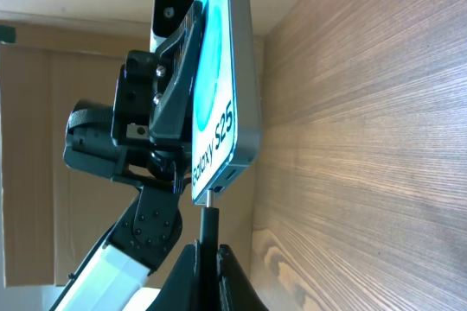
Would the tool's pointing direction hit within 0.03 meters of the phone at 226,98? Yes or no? no
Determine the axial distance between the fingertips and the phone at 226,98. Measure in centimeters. About 1.5 centimeters, forward only.
